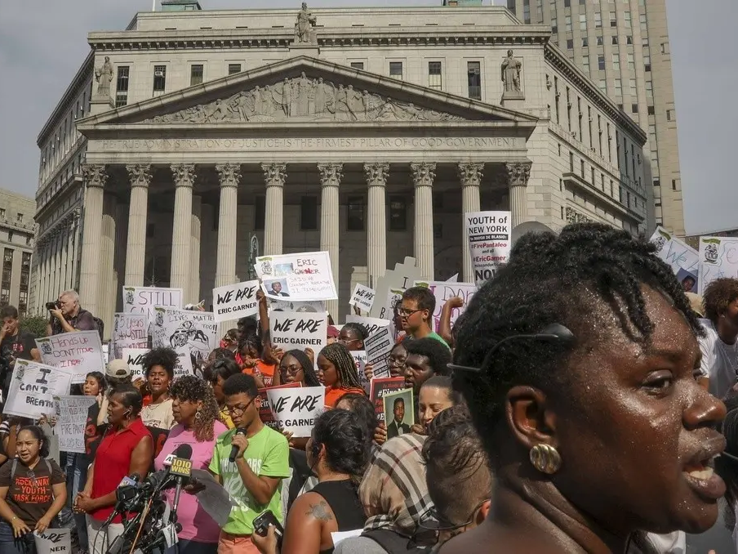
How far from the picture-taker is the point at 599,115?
6996cm

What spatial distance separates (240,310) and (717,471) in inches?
485

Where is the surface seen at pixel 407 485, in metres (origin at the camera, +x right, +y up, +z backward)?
(0.20, -1.07, -3.75)

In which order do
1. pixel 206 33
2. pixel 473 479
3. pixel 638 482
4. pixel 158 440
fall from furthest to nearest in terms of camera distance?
1. pixel 206 33
2. pixel 158 440
3. pixel 473 479
4. pixel 638 482

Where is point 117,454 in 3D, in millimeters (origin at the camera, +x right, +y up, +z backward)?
(-2515, -1779, -7353)

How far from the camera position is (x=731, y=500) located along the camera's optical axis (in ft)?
9.16

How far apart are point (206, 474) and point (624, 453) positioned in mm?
4944

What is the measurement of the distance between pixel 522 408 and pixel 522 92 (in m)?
49.9

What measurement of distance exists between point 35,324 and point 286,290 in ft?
162

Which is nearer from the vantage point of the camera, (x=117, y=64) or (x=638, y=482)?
(x=638, y=482)

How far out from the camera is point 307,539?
4.22 m

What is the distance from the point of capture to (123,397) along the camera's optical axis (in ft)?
25.1

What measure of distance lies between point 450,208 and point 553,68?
1748 cm

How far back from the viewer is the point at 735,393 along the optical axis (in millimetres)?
2656

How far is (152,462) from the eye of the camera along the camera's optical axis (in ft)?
24.3

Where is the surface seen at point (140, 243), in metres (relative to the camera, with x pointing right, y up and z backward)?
(-13.16, 1.91, -42.33)

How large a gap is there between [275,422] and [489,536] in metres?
6.18

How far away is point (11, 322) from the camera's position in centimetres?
1331

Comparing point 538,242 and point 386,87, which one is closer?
point 538,242

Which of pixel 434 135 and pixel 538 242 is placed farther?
pixel 434 135

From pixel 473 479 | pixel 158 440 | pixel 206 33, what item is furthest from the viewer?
pixel 206 33

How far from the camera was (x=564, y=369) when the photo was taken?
63.3 inches

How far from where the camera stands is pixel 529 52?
53.5 metres
